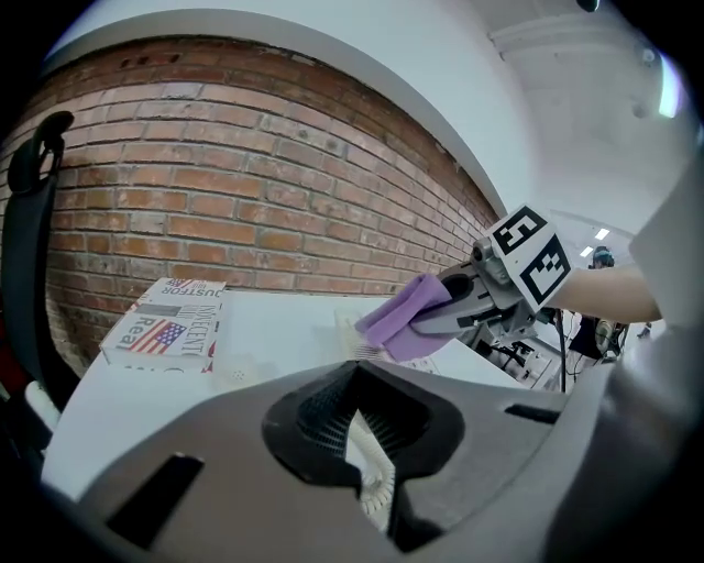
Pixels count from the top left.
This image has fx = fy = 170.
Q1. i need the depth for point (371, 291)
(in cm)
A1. 65.0 centimetres.

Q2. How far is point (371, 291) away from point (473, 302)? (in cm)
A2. 49.9 centimetres.

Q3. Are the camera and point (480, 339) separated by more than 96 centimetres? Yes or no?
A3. Yes.

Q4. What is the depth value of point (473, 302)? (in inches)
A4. 6.1 inches.

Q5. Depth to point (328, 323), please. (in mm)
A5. 388 millimetres.

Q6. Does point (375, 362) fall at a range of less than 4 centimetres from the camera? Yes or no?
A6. No.

